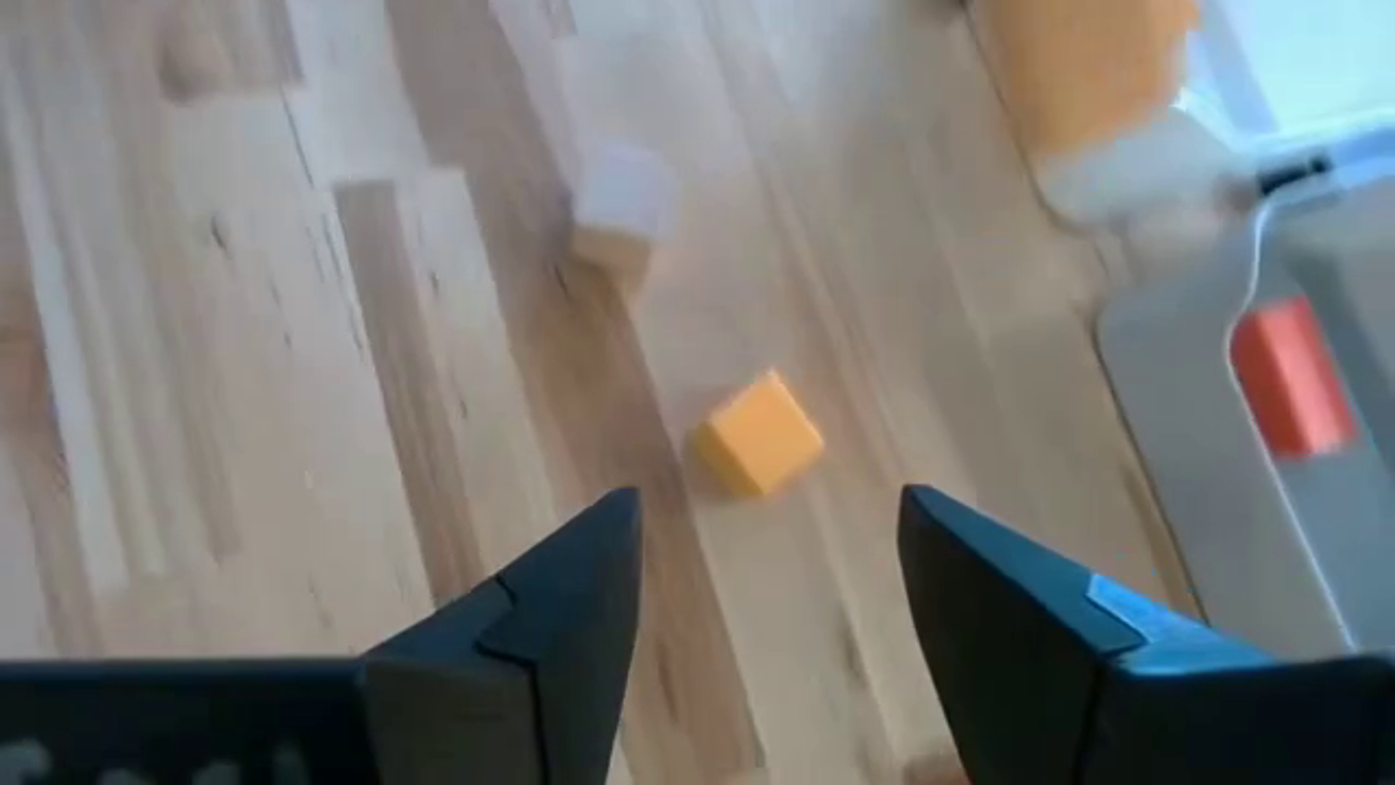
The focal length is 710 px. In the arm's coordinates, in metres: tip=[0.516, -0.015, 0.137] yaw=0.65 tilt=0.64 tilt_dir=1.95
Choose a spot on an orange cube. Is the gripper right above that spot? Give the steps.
Orange cube: pixel (757, 443)
Spot straight below the gripper: (660, 550)
Offset right in the picture ~ 0.027 m
Offset up in the picture ~ 0.034 m
Picture right, in the arm's axes = (cos(yaw), sin(yaw)) = (cos(0.65), sin(0.65)) = (0.796, 0.605)
Picture up, in the arm's axes = (-sin(yaw), cos(yaw)) = (-0.605, 0.796)
Move = offset right * picture right + offset up * picture up = 0.027 * (0.796, 0.605) + 0.034 * (-0.605, 0.796) = (0.001, 0.043) m
New position = tip + move = (0.516, -0.015) + (0.001, 0.043) = (0.517, 0.028) m
Length of the move = sqrt(0.001**2 + 0.043**2) = 0.043 m
Lined up (within 0.02 m)? 0.043 >= 0.02, so no
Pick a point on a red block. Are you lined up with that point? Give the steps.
Red block: pixel (1287, 369)
Spot straight below the gripper: (660, 550)
Offset right in the picture ~ 0.249 m
Offset up in the picture ~ 0.072 m
Picture right, in the arm's axes = (cos(yaw), sin(yaw)) = (cos(0.65), sin(0.65)) = (0.796, 0.605)
Picture up, in the arm's axes = (-sin(yaw), cos(yaw)) = (-0.605, 0.796)
Move = offset right * picture right + offset up * picture up = 0.249 * (0.796, 0.605) + 0.072 * (-0.605, 0.796) = (0.155, 0.208) m
New position = tip + move = (0.516, -0.015) + (0.155, 0.208) = (0.671, 0.193) m
Length of the move = sqrt(0.155**2 + 0.208**2) = 0.259 m
Lined up (within 0.02 m)? 0.259 >= 0.02, so no
